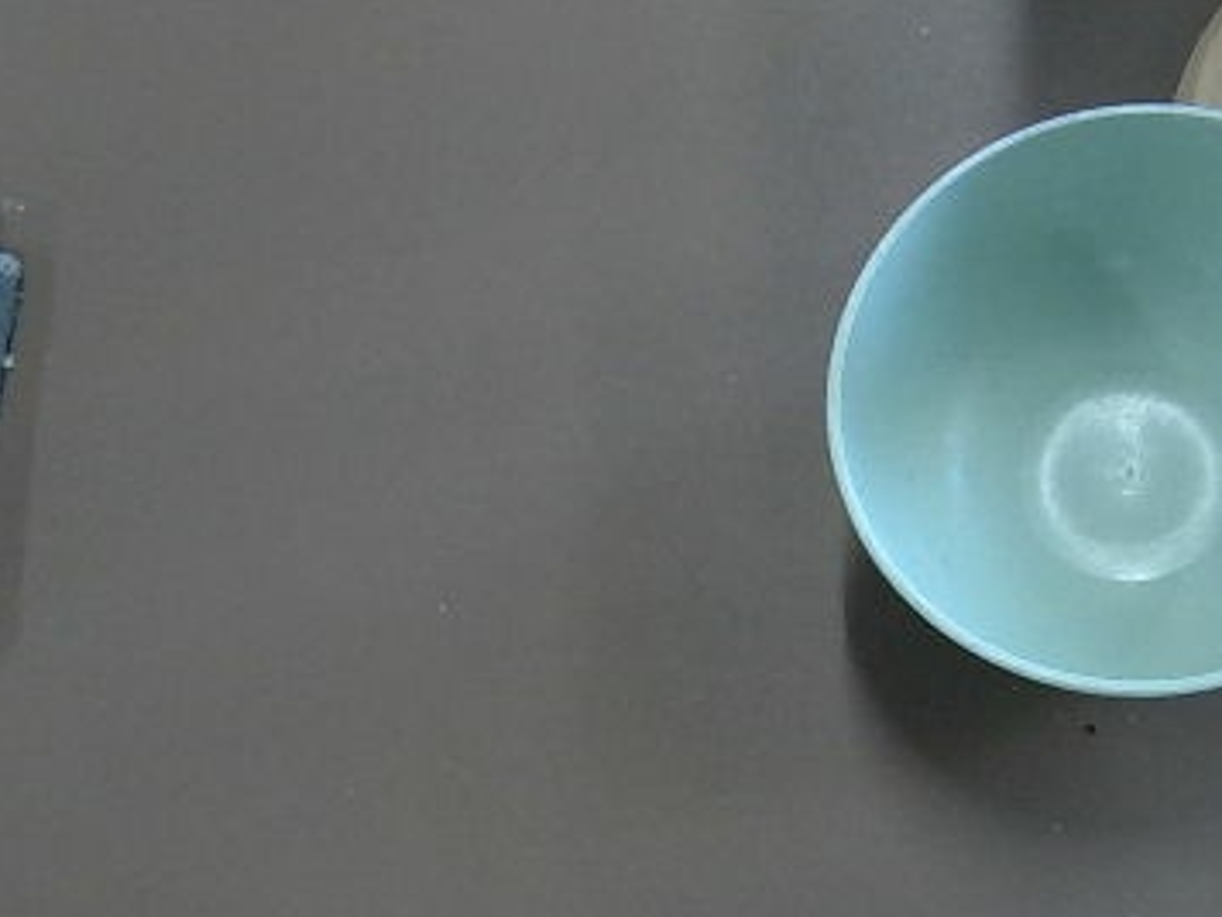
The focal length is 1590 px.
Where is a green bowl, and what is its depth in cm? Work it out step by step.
Position in the image: (1151, 365)
Edge pixels: (1148, 108), (1148, 692)
Apparent size = 692 - 108 = 584 px
Actual size: about 13.0 cm
Depth = focal length * actual size / apparent size = 1590 * 13.0 / 584 = 35.4 cm
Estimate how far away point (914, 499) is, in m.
0.367
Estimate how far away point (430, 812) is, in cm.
40.3
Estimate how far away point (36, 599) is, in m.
0.433
